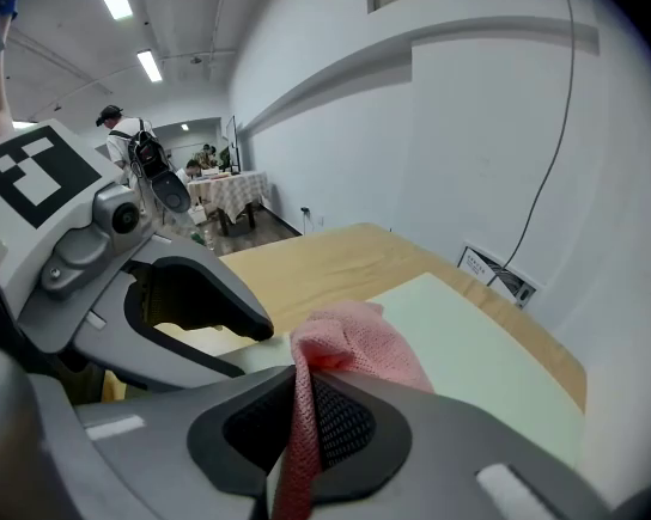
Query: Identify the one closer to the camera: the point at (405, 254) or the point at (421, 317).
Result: point at (421, 317)
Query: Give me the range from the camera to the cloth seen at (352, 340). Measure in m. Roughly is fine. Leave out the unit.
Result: 0.11
